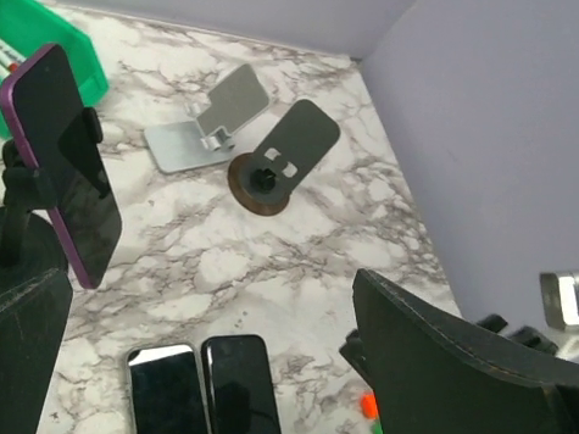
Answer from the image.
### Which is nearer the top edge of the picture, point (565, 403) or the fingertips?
The fingertips

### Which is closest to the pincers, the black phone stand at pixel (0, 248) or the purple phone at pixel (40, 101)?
The purple phone

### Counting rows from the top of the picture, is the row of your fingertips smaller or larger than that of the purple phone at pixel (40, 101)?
Larger

